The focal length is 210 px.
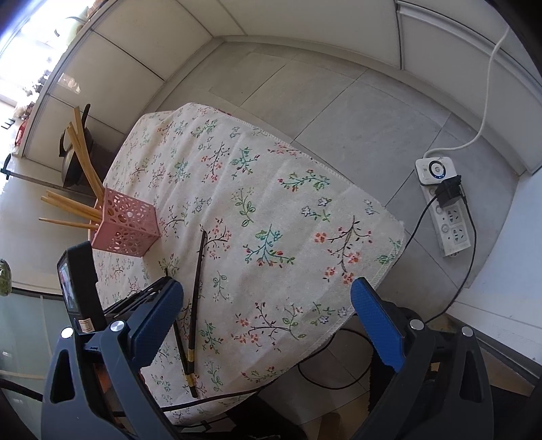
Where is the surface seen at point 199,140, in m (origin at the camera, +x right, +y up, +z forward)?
(-0.110, 0.133, 0.304)

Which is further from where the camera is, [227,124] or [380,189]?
[380,189]

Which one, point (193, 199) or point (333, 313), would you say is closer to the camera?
point (333, 313)

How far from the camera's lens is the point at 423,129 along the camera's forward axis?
0.377 meters

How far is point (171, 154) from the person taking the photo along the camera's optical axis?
334 millimetres

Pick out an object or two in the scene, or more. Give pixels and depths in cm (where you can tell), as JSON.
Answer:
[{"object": "dark kettle", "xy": [73, 162]}, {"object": "white power strip", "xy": [446, 216], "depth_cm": 30.6}, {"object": "holder", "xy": [125, 226], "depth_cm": 24.2}]

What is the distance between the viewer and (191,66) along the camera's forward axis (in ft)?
3.119

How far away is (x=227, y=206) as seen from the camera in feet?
0.810

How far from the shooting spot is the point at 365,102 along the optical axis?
18.29 inches

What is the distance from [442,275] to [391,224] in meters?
0.305

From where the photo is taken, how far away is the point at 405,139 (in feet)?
1.308

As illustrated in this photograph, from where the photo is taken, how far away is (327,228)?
18.7 cm

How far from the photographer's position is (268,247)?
0.689 ft

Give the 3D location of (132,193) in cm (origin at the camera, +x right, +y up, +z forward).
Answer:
(-28.8, 6.5, 37.6)

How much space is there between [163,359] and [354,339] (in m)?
0.376

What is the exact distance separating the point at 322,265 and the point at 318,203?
58 millimetres

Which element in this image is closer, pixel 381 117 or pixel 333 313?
pixel 333 313

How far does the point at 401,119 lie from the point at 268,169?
44.2 cm
